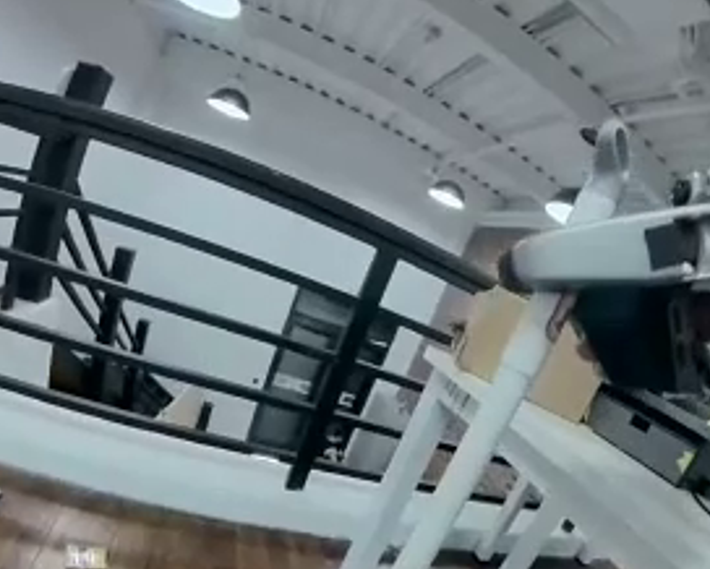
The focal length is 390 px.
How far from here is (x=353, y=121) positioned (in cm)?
615.6

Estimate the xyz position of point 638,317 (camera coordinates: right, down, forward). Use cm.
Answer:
(15.3, 1.0, 18.5)

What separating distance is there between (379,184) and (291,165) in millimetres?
1384

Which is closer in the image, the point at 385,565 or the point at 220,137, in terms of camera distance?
the point at 385,565

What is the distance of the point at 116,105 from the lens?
4.650m

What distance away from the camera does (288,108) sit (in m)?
5.905

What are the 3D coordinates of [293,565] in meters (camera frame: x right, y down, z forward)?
(-0.199, 0.800, 0.945)

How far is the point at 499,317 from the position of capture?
1.876 feet

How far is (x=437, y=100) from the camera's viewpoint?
4.618 m

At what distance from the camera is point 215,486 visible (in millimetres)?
1059

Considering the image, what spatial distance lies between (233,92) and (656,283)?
5.152 metres

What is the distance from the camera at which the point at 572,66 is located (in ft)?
9.312

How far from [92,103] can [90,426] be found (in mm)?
1616

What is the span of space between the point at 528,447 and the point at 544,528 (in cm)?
69.3

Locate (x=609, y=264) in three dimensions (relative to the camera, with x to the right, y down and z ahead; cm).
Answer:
(11.1, -1.4, 15.7)

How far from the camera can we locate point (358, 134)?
6.203 m

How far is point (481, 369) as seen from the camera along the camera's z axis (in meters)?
0.574

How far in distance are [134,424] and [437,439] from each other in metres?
0.890

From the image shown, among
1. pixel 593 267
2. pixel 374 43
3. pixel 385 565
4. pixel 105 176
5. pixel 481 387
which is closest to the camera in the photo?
pixel 593 267

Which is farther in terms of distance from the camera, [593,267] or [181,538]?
[181,538]

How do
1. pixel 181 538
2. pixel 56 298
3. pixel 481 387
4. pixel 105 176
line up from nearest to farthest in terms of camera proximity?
pixel 481 387, pixel 181 538, pixel 56 298, pixel 105 176

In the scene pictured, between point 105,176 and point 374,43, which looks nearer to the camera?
point 374,43

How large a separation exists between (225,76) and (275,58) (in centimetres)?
81.4
